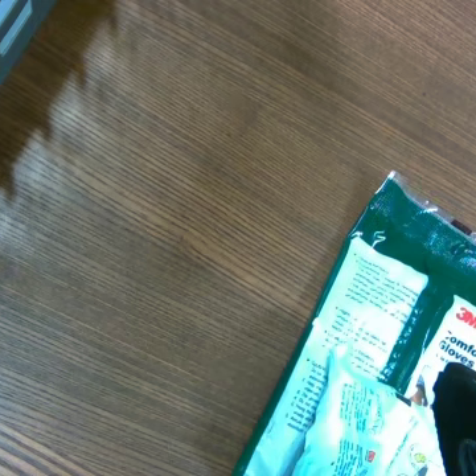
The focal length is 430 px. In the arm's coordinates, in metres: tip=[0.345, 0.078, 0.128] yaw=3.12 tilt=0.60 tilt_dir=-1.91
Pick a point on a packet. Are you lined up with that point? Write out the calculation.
Packet: pixel (419, 270)
Spot straight below the gripper: (153, 330)
Error right in the picture ~ 0.158 m
Error up in the picture ~ 0.034 m
Picture right, in the arm's axes = (cos(yaw), sin(yaw)) = (cos(3.12), sin(3.12)) = (-1.000, 0.022)
Picture up, in the arm's axes = (-sin(yaw), cos(yaw)) = (-0.022, -1.000)
Move = error right * picture right + error up * picture up = 0.158 * (-1.000, 0.022) + 0.034 * (-0.022, -1.000) = (-0.159, -0.031) m
Target = tip + move = (0.345, 0.078) + (-0.159, -0.031) = (0.186, 0.047) m
Distance to move = sqrt((-0.159)**2 + (-0.031)**2) = 0.162 m
Lined up (within 0.02 m)? 0.162 >= 0.02, so no
